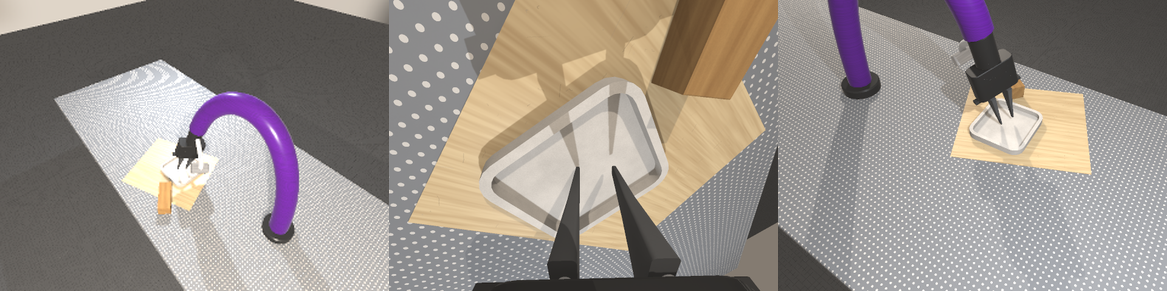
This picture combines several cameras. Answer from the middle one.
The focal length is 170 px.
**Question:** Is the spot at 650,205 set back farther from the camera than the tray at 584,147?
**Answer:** Yes.

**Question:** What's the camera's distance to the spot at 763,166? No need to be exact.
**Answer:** In this image, the depth of the spot at 763,166 is roughly 25 cm.

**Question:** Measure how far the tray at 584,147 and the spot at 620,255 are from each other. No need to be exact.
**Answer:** A string stretched from the tray at 584,147 to the spot at 620,255 would measure 23 cm.

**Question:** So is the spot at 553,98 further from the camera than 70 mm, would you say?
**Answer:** Yes.

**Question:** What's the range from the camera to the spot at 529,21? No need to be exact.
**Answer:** Along the camera's viewing axis, the spot at 529,21 is 9 cm out.

